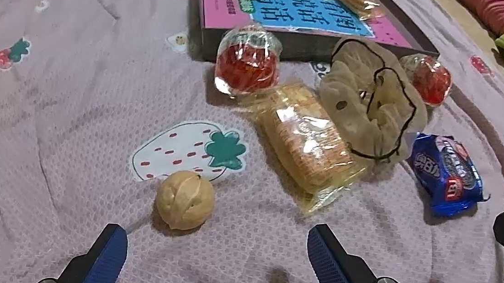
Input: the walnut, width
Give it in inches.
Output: 1.4 in.
